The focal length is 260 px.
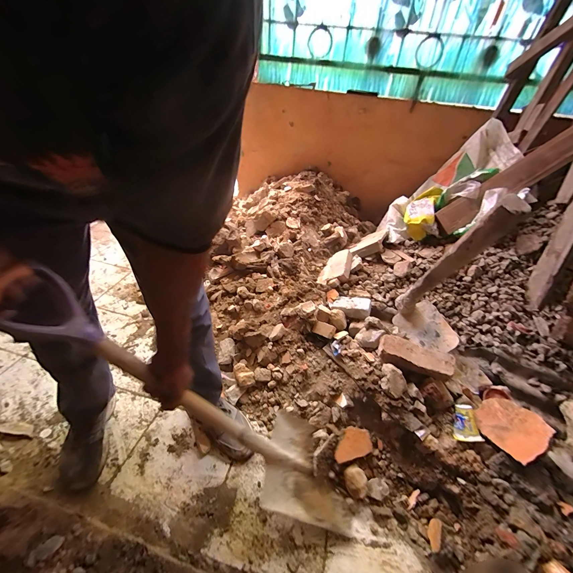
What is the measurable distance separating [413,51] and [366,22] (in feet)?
0.856

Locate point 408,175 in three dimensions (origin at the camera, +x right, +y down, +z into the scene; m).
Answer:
(0.676, -0.617, 1.440)

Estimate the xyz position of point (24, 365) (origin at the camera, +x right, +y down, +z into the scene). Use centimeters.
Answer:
(-93.5, 28.3, 92.6)

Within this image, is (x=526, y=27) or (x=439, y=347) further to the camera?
(x=526, y=27)

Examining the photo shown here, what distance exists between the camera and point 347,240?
1308 millimetres

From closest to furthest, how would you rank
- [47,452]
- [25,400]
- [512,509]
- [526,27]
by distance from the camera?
1. [512,509]
2. [47,452]
3. [25,400]
4. [526,27]

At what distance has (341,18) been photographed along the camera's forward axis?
4.025 ft

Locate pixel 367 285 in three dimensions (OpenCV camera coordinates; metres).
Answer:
(0.331, -0.005, 1.056)

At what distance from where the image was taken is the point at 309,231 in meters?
1.237

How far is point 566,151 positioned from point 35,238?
4.972 feet

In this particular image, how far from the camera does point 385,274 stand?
1053 mm

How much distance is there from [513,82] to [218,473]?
6.406 feet

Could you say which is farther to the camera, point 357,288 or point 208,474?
point 357,288

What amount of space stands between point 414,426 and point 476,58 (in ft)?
5.126

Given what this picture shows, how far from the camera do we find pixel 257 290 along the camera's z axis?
1.077m

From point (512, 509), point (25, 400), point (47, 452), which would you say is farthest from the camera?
point (25, 400)

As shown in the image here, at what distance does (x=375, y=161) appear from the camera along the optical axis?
4.936 feet

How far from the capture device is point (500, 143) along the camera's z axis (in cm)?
108.9

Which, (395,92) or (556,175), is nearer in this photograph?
(556,175)

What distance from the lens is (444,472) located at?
2.259 ft

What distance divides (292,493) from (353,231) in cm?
109.1

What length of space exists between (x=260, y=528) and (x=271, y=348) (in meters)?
0.475

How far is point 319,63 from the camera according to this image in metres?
1.340
